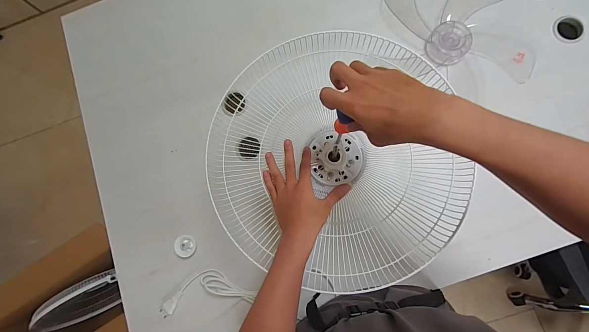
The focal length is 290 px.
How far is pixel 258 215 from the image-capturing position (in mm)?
534

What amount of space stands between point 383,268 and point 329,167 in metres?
0.19

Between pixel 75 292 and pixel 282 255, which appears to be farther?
pixel 75 292

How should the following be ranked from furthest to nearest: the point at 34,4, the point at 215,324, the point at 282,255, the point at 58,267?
the point at 34,4
the point at 58,267
the point at 215,324
the point at 282,255

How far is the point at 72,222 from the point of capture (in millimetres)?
1561

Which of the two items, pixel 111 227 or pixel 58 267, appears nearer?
pixel 111 227

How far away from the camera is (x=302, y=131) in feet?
1.80

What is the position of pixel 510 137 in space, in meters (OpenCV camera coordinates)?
(0.203, -0.027, 0.275)

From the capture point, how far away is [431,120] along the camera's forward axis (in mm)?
296

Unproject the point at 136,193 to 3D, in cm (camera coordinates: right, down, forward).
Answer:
(-38.1, 6.8, 70.4)

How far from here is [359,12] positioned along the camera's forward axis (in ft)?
2.40

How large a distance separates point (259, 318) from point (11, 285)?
3.923 feet

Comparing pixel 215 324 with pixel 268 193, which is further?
pixel 215 324

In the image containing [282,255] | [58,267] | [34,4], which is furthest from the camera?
[34,4]

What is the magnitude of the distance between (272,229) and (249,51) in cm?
48.1

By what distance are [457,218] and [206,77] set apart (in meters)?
0.63

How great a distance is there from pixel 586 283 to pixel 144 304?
988 mm

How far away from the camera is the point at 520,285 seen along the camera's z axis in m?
1.22

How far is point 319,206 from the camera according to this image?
473 millimetres

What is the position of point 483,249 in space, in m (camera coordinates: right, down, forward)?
(0.407, 0.179, 0.628)

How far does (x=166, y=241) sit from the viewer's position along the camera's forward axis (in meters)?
0.69

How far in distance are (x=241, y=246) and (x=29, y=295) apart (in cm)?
108.4

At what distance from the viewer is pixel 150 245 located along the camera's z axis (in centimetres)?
69.5
